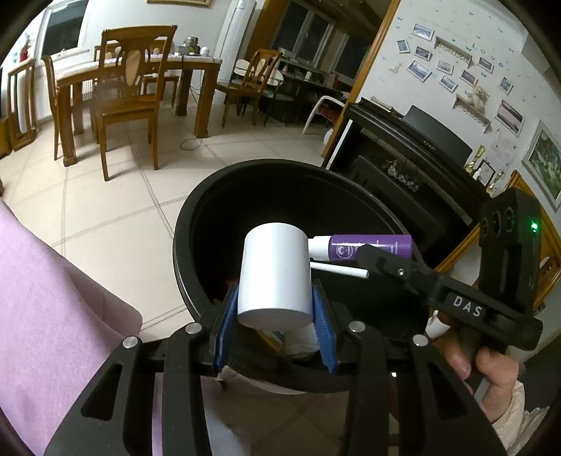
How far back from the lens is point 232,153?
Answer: approx. 184.1 cm
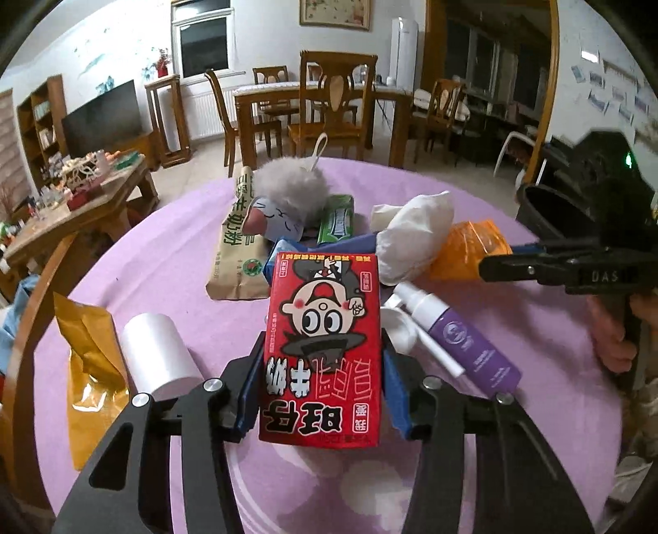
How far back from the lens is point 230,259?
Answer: approx. 19.7 cm
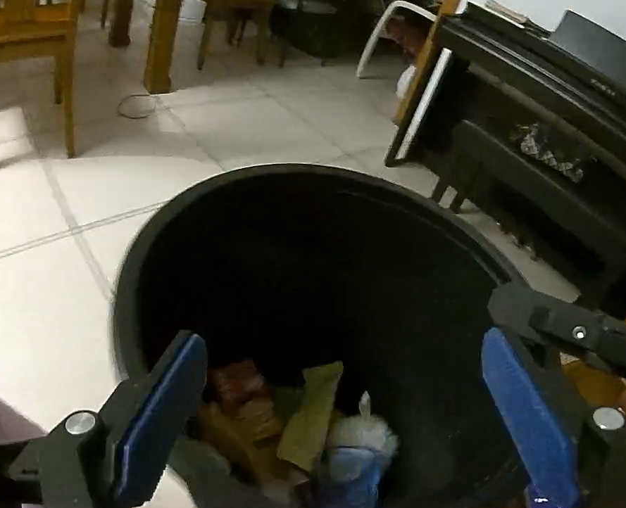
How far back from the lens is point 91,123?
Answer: approx. 165.1 cm
